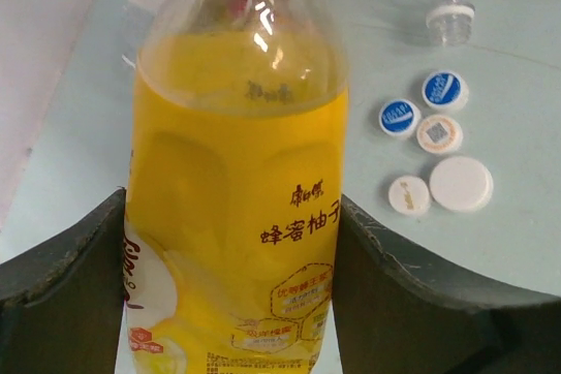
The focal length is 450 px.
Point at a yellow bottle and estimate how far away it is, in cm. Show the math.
Position in the image: (232, 211)
Opposite edges: (133, 137), (343, 152)
Size in pixels = √((343 - 133)² + (152 - 137)²) = 211 px
Actual size ≈ 4.9 cm
Distance = focal length · actual size / size in pixels = 450 · 4.9 / 211 = 10.5 cm
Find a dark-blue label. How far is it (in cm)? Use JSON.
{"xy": [442, 88], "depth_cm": 32.2}
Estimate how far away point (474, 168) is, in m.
0.306
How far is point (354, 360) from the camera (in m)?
0.105
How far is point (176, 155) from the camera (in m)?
0.096
